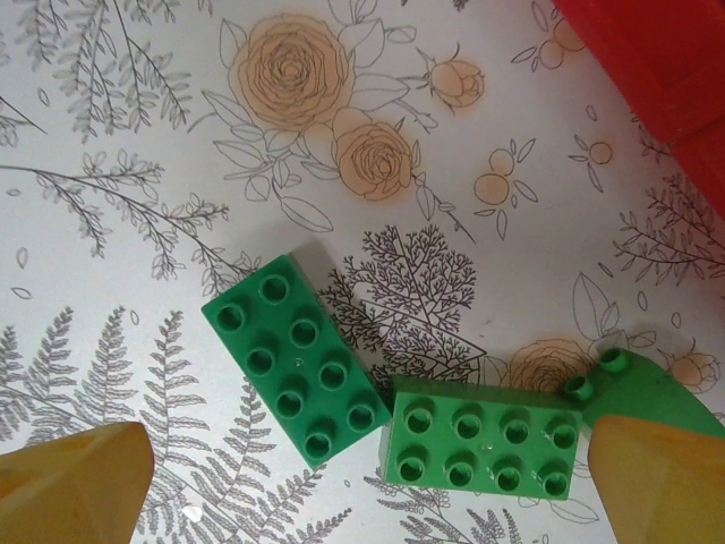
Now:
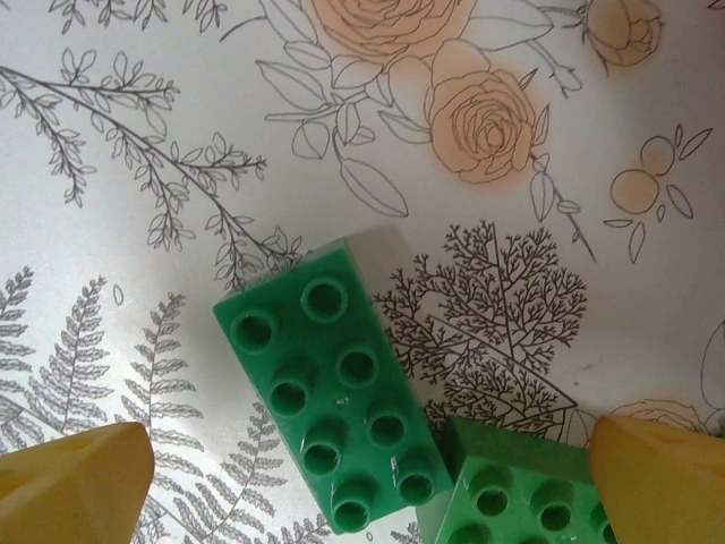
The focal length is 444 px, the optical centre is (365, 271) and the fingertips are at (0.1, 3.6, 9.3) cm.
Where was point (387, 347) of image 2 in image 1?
[325, 318]
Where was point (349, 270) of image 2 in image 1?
[289, 267]
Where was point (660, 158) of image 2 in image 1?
[504, 163]
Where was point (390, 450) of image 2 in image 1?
[337, 392]
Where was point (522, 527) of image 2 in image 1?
[450, 442]
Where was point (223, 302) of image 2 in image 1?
[207, 303]
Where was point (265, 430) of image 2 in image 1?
[253, 406]
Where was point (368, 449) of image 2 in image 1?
[323, 394]
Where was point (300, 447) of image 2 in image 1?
[274, 401]
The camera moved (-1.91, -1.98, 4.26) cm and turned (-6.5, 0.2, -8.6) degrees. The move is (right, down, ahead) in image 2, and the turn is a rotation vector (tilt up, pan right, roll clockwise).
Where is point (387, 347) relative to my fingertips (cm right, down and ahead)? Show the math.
Match in image 1: (325, 318)
Lens distortion: small
Corrected for the turn = (325, 318) rotated by (6.5, -0.2, 8.6) degrees = (321, 261)
Parallax in y = 261 - 347 = -86 px
Pixels from centre = 261 - 271 = -10 px
Depth = (focal length * move down - pixels from centre * move ahead) / parallax = (444 * (-1.98) - (-10) * 4.26) / (-86) = (-879.12 - (-42.6)) / (-86) = -836.52 / (-86) = 9.7 cm
Right of the camera = (x - centre x) * depth / focal length = (387 - 365) * 9.7 / 444 = 0.5 cm
Down from the camera = (y - centre y) * depth / focal length = (347 - 271) * 9.7 / 444 = 1.7 cm
From the fingertips = (right, down, depth) - fingertips = (0.5, 1.7, 9.7) - (0.1, 3.6, 9.3) = (0.4, -1.9, 0.4) cm
Is that point where the fingertips would close? maybe
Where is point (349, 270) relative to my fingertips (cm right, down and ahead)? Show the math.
Match in image 1: (289, 267)
Lens distortion: small
Corrected for the turn = (289, 267) rotated by (6.5, -0.2, 8.6) degrees = (292, 205)
Parallax in y = 205 - 270 = -65 px
Pixels from centre = 205 - 271 = -66 px
Depth = (focal length * move down - pixels from centre * move ahead) / parallax = (444 * (-1.98) - (-66) * 4.26) / (-65) = (-879.12 - (-281.16)) / (-65) = -597.96 / (-65) = 9.2 cm
Right of the camera = (x - centre x) * depth / focal length = (349 - 365) * 9.2 / 444 = -0.3 cm
Down from the camera = (y - centre y) * depth / focal length = (270 - 271) * 9.2 / 444 = 0.0 cm
From the fingertips = (right, down, depth) - fingertips = (-0.3, 0.0, 9.2) - (0.1, 3.6, 9.3) = (-0.4, -3.6, -0.1) cm
Is that point where the fingertips would close? no
